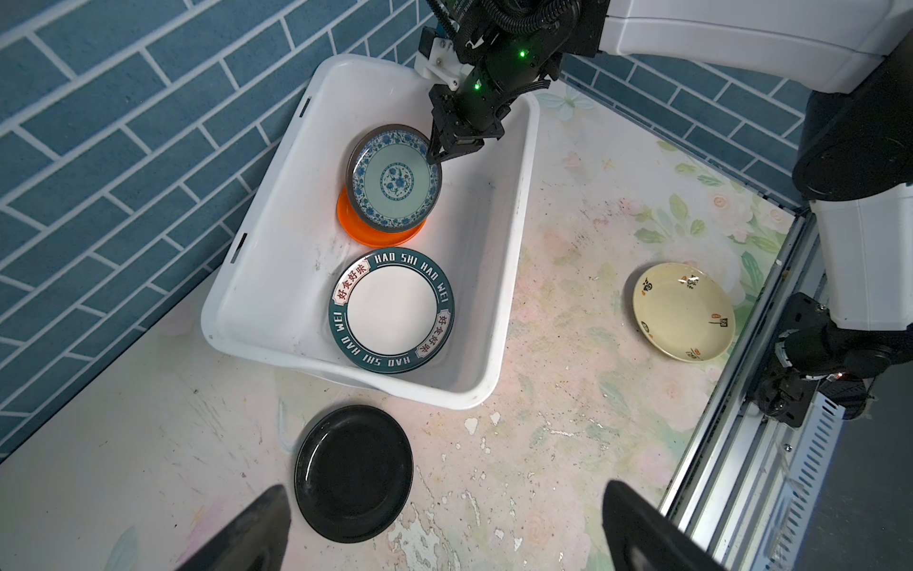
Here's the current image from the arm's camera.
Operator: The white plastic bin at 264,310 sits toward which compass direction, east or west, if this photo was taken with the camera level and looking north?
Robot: west
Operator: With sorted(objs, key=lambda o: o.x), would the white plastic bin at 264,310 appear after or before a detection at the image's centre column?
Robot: before
